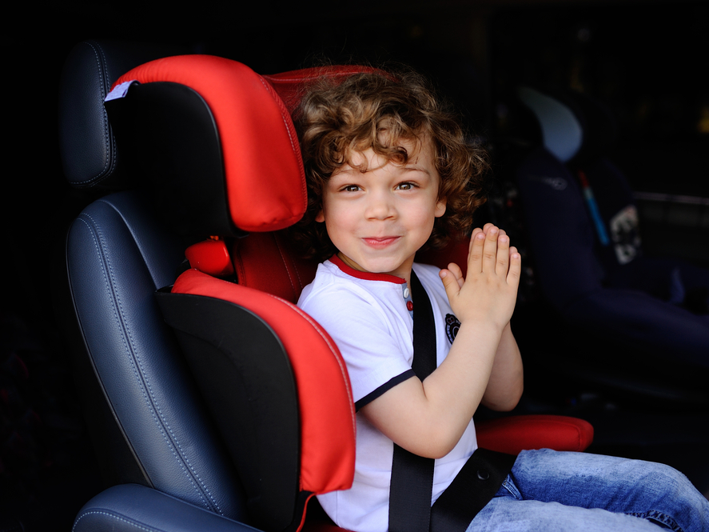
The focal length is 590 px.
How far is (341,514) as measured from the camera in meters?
0.95

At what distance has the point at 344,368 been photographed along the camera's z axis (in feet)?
2.60

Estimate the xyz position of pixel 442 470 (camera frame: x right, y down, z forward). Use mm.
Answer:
(145, 337, 981)

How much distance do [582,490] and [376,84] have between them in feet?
2.56

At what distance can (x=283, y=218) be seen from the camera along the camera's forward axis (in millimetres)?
851

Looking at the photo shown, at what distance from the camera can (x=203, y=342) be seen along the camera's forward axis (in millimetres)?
888

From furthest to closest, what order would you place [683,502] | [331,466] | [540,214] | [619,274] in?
[619,274]
[540,214]
[683,502]
[331,466]

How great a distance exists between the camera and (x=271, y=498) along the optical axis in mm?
842

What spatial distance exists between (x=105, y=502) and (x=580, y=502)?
77 cm

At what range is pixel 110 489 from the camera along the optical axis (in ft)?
3.13

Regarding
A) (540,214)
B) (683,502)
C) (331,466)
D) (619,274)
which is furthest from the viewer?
(619,274)

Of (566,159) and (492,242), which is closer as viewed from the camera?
(492,242)

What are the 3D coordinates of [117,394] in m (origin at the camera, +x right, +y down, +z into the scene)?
(-0.38, 0.21, 0.95)

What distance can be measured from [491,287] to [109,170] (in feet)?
2.19

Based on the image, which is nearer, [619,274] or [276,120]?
[276,120]

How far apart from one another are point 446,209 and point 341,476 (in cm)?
61

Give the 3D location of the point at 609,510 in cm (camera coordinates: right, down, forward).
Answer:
(43, 41, 99)

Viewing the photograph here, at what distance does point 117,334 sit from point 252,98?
1.44 ft

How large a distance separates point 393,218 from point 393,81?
11.1 inches

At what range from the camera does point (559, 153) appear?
2.05 meters

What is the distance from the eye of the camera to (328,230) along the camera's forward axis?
1.02m

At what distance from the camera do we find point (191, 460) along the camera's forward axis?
93 centimetres
